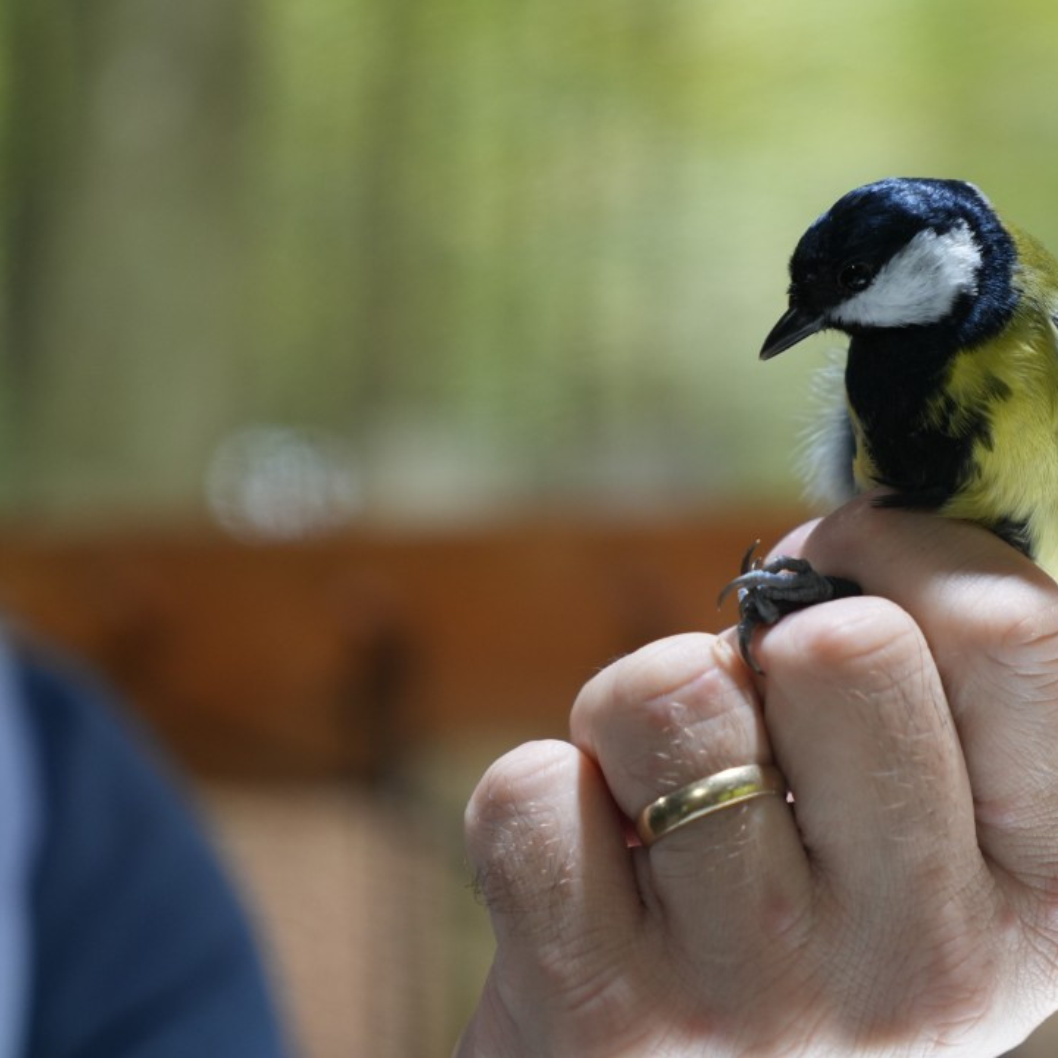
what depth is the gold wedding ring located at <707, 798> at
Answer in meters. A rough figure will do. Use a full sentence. The camera sees the gold wedding ring located at <707, 798> at a depth of 0.28 m.
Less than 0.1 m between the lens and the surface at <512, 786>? no
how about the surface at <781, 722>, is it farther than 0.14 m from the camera yes
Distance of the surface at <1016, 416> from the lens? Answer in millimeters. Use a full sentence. In camera coordinates, the surface at <1016, 416> has a depth of 302 mm.
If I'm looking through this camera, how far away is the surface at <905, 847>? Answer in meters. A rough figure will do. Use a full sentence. The distance between the lens and the surface at <905, 847> is 0.28 m.
